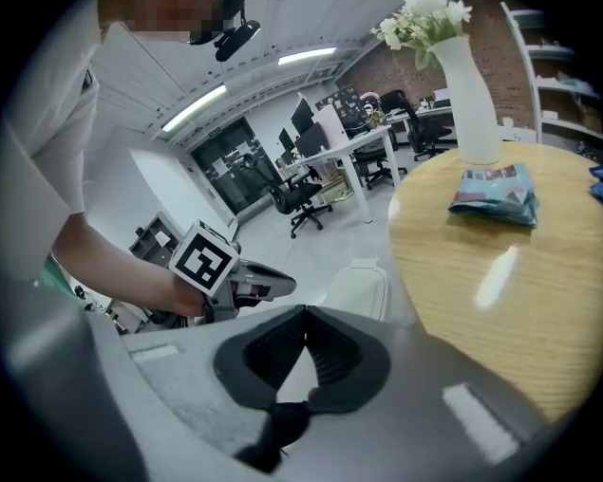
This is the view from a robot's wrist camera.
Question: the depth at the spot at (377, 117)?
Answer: ~93.2 centimeters.

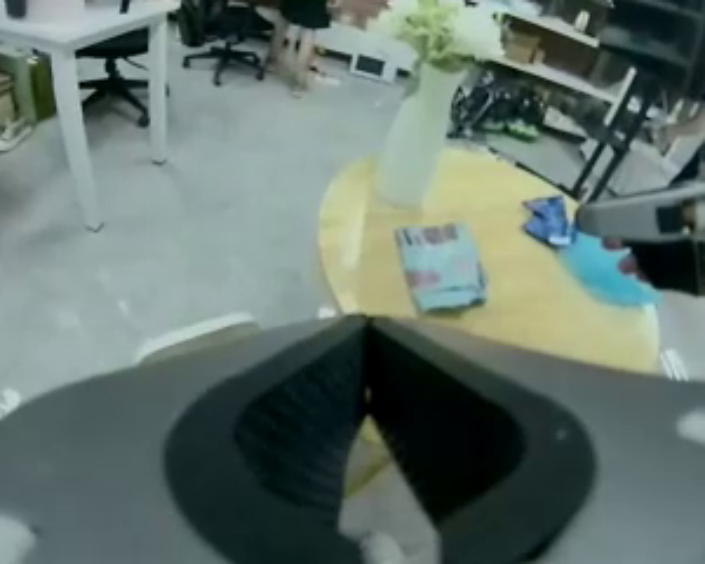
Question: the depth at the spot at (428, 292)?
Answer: ~46.1 centimeters.

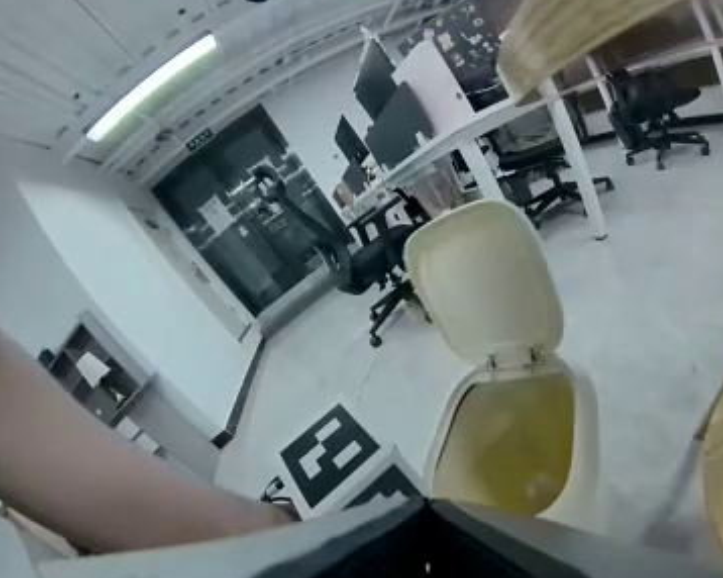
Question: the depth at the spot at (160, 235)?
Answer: ~367.7 centimeters.

